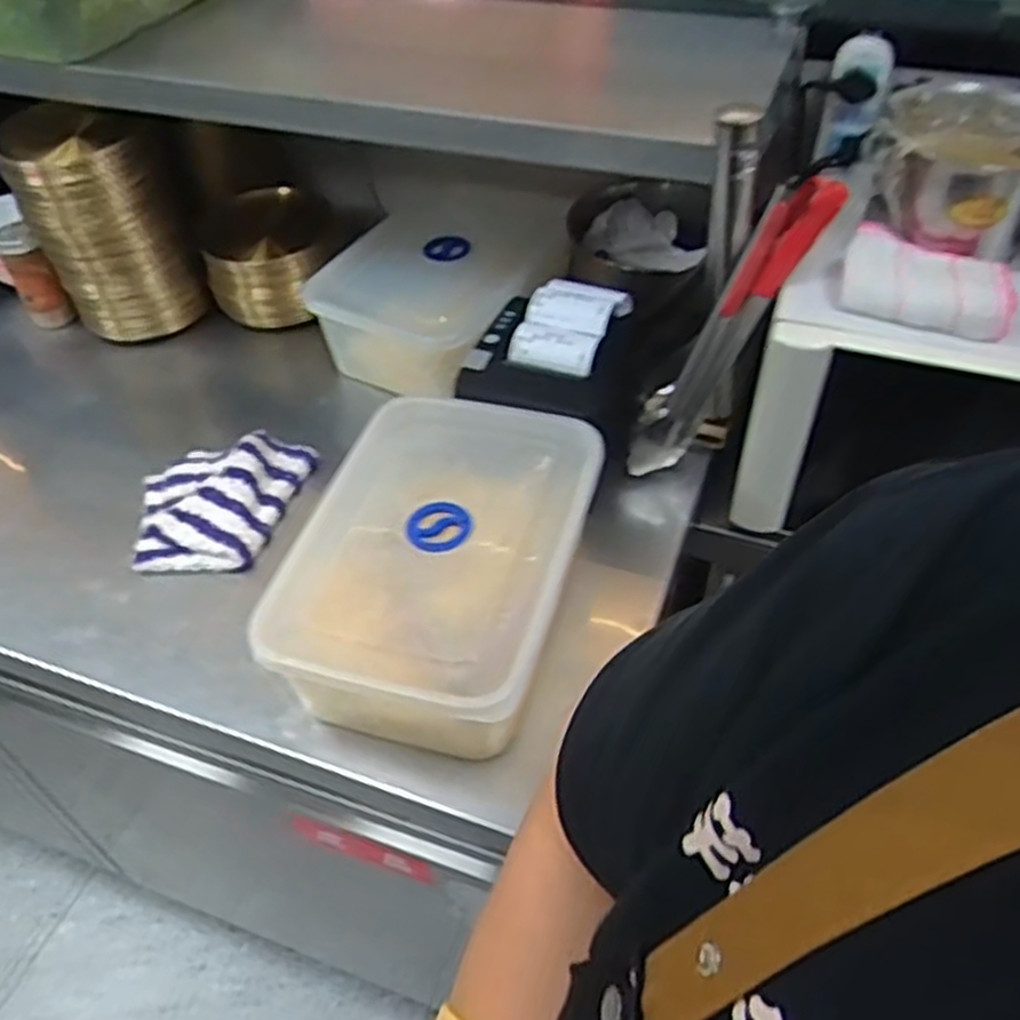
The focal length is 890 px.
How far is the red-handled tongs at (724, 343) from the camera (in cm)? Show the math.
Opposite edges: (825, 177), (633, 475)
Actual span: about 32.9 cm
Span in the image = sqrt((825 - 633)^2 + (475 - 177)^2) = 354 px
Depth = focal length * actual span / span in the image = 890 * 32.9 / 354 = 82.7 cm
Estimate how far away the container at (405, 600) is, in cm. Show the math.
Opposite edges: (471, 401), (361, 732)
Actual span: about 29.5 cm
Span in the image = sqrt((471 - 361)^2 + (732 - 401)^2) = 349 px
Depth = focal length * actual span / span in the image = 890 * 29.5 / 349 = 75.2 cm
